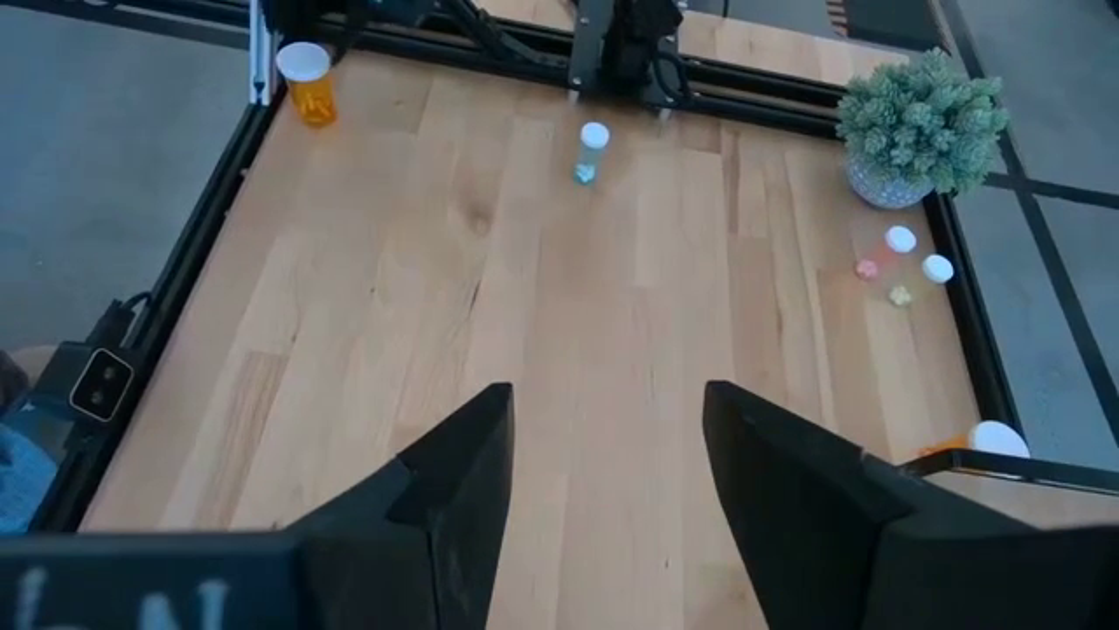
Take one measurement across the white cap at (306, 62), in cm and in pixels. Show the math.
True span ≈ 4.6 cm
Endpoints: (277, 62), (329, 62)
Span in the image = 329 - 277 = 52 px
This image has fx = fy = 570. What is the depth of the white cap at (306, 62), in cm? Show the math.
Distance = focal length * true span / span in the image = 570 * 4.6 / 52 = 50.4 cm
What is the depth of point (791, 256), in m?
0.58
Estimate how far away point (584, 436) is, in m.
0.46
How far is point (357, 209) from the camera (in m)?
0.53
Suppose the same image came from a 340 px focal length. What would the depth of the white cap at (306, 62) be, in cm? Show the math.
Distance = focal length * true span / span in the image = 340 * 4.6 / 52 = 30.1 cm
